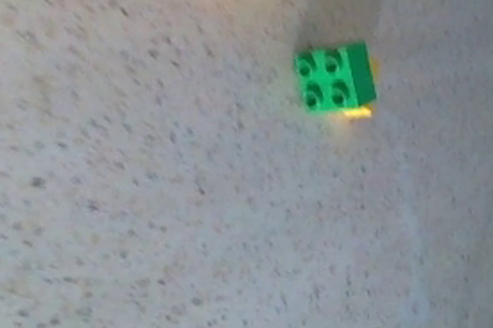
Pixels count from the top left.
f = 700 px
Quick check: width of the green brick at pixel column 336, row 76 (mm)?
About 38 mm, judging by the image.

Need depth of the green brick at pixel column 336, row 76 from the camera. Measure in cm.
Roughly 34.3 cm.

